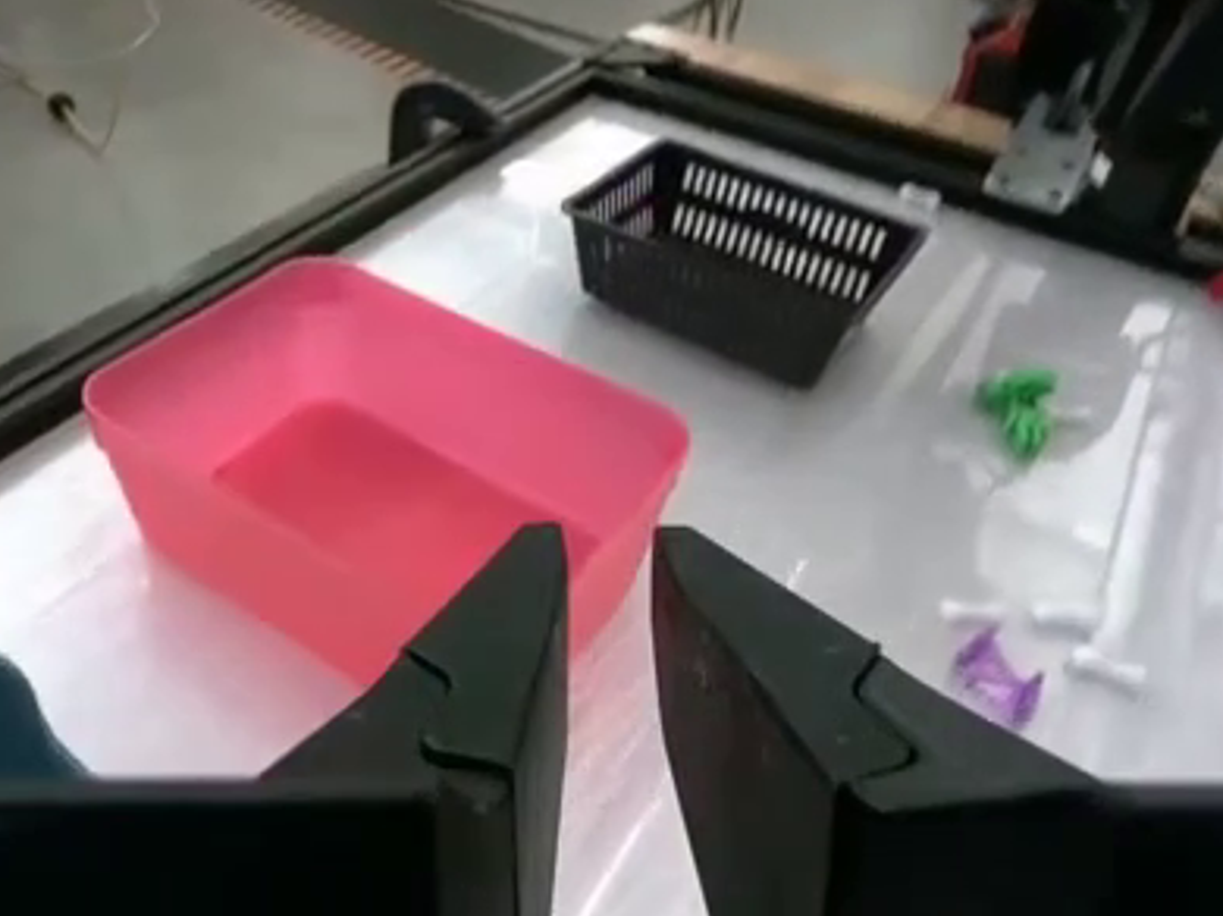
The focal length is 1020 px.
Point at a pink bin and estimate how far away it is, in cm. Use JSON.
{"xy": [340, 434], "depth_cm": 43.5}
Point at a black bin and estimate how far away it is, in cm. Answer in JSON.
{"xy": [744, 230], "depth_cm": 55.9}
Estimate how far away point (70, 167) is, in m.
2.362
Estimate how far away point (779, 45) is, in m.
3.209
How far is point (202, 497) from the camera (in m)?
0.321
